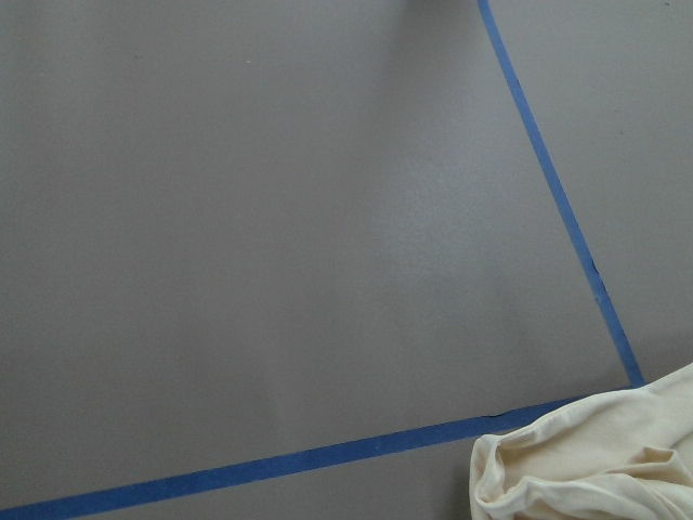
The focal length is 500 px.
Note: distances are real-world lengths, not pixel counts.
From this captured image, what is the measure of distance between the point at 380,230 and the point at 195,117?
14.8 centimetres

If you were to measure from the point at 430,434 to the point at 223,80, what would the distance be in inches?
10.74

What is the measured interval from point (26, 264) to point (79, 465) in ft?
0.386

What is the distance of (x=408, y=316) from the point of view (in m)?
0.305

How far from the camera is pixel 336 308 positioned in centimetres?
30.1

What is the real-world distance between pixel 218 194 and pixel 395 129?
13.4 cm

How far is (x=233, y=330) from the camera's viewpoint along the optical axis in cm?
28.8

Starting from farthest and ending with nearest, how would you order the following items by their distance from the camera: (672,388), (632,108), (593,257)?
1. (632,108)
2. (593,257)
3. (672,388)

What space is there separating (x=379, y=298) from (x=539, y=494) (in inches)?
5.23

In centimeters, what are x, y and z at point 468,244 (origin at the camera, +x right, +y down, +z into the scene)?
(8.0, -1.2, 33.0)

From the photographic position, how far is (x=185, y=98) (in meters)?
0.347

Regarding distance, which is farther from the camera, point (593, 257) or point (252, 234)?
point (593, 257)

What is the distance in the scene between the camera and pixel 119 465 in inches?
9.96

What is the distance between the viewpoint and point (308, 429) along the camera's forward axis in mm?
271

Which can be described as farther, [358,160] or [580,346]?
[358,160]

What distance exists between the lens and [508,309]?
31.6 centimetres

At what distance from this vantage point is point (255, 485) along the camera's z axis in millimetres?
257

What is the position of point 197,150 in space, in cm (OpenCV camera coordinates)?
(-9.9, -7.4, 33.2)

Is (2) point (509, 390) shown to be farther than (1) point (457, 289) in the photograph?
No

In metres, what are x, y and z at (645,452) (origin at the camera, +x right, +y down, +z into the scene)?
(0.163, 0.103, 0.273)

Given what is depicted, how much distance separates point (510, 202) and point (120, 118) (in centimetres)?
26.9

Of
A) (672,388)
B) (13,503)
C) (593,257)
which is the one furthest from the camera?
(593,257)

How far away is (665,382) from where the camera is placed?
0.291 m
